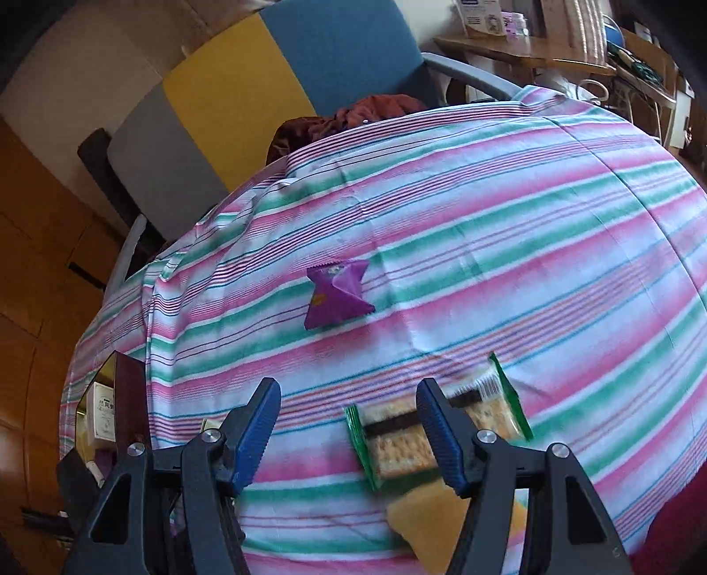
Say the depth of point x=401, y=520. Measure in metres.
0.111 metres
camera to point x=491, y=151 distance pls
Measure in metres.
0.251 metres
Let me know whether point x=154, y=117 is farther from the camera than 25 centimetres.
yes
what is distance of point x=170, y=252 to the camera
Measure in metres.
0.469 metres
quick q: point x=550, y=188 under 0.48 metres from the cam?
yes
